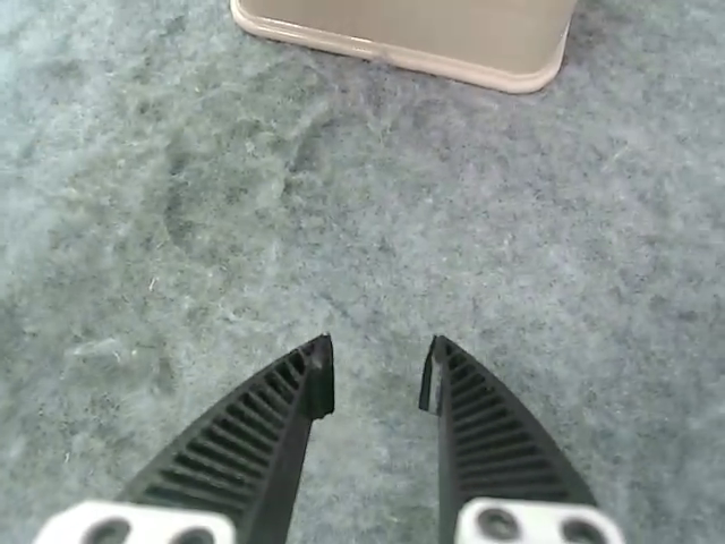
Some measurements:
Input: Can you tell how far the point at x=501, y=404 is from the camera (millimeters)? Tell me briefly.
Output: The point at x=501, y=404 lies at roughly 105 millimeters from the camera.
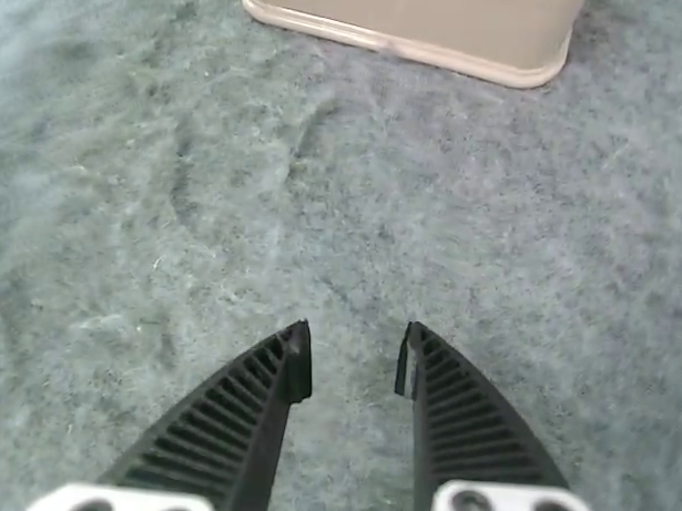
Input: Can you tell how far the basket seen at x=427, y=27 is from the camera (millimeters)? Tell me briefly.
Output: The basket seen at x=427, y=27 lies at roughly 201 millimeters from the camera.
